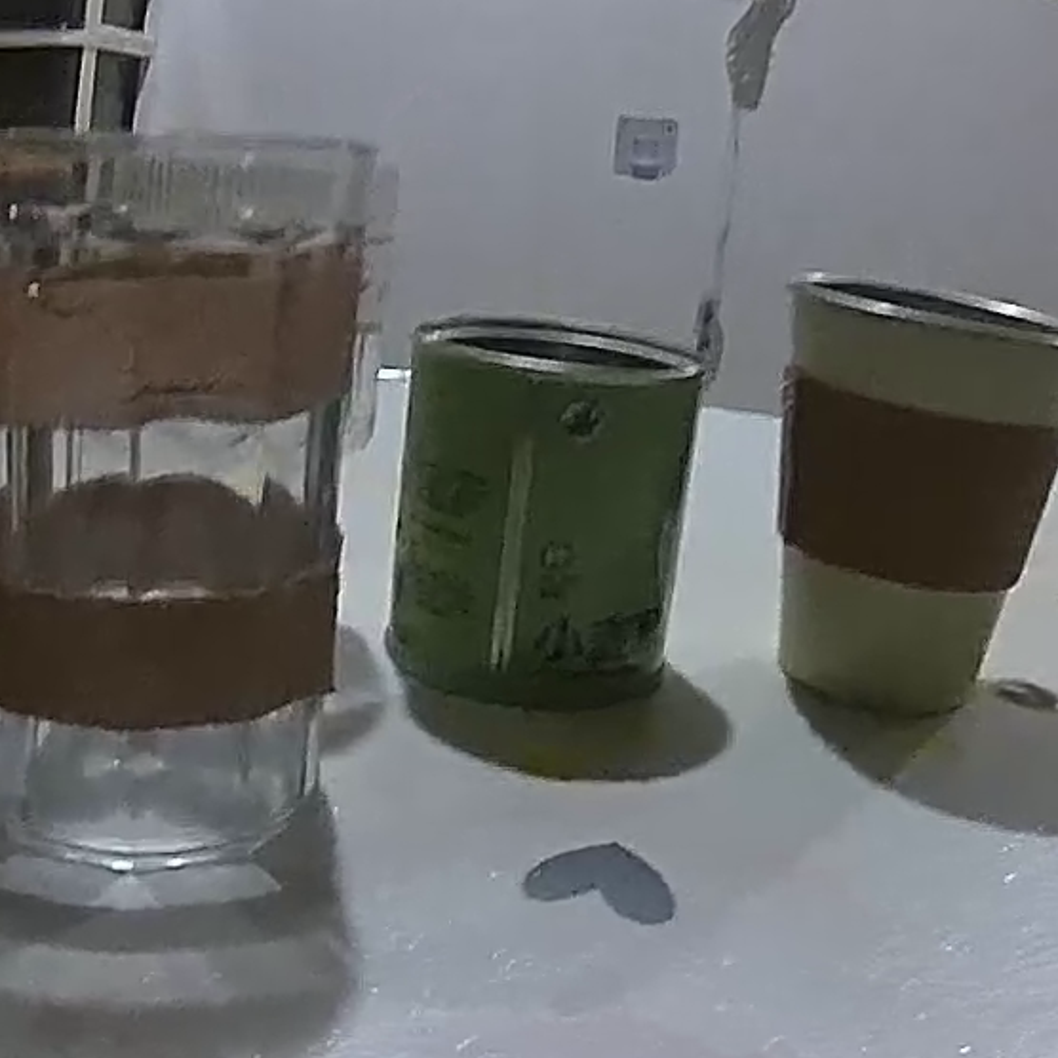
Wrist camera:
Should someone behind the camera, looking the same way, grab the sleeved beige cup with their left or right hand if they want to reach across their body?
left
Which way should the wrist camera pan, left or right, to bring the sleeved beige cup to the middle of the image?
right
